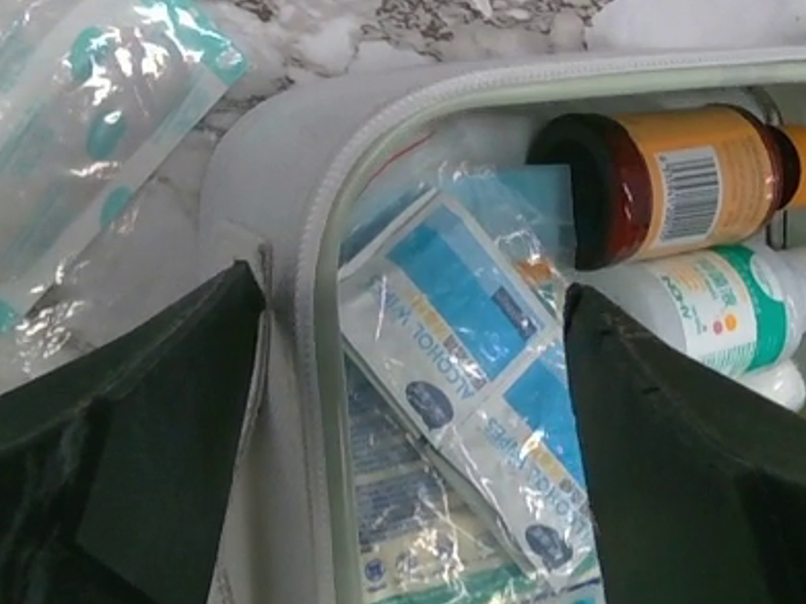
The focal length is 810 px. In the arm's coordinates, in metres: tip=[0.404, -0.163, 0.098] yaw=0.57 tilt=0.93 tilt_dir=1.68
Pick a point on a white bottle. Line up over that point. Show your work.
White bottle: pixel (734, 308)
Going straight down, the gripper lands at: (261, 255)
Gap right in the picture ≈ 0.127 m
Gap up in the picture ≈ -0.019 m
Picture right, in the arm's axes = (cos(yaw), sin(yaw)) = (cos(0.57), sin(0.57)) = (0.842, 0.540)
Picture up, in the arm's axes = (-sin(yaw), cos(yaw)) = (-0.540, 0.842)
Move = gap right × picture right + gap up × picture up = 0.127 × (0.842, 0.540) + (-0.019) × (-0.540, 0.842) = (0.117, 0.053) m
Goal = tip + move = (0.404, -0.163) + (0.117, 0.053) = (0.521, -0.110) m
Length of the move = √(0.117² + 0.053²) = 0.128 m
Already lined up (within 0.02 m)? 0.128 ≥ 0.02, so no
